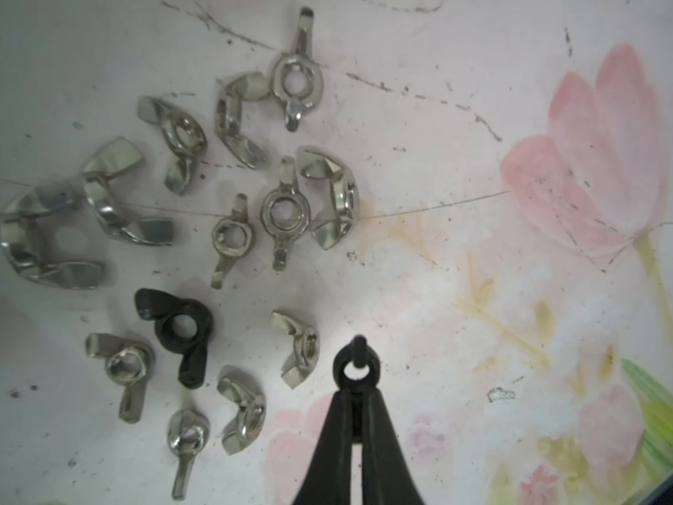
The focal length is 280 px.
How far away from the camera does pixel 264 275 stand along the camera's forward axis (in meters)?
0.127

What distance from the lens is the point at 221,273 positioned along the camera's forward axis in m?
0.114

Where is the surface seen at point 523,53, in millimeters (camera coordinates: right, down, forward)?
(91, -91, 130)

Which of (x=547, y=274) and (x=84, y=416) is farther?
(x=547, y=274)

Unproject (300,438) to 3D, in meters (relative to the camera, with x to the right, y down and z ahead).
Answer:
(-0.017, 0.084, 0.141)

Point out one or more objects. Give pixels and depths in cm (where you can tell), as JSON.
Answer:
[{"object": "small black wing nut", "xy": [354, 366]}, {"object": "flower-printed worktop", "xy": [459, 315], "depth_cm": 14.4}]

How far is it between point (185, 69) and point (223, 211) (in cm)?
5.2

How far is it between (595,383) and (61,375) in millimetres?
272

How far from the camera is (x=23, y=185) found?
0.365 ft

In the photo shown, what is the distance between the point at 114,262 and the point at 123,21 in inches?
3.32

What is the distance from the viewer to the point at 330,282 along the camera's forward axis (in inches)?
5.19

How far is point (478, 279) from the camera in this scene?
0.142 metres

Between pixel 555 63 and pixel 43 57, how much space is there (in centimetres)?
21.6

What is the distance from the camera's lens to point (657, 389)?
0.170 meters

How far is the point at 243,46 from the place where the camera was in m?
0.114

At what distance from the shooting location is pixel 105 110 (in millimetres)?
111

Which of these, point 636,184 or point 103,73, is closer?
point 103,73
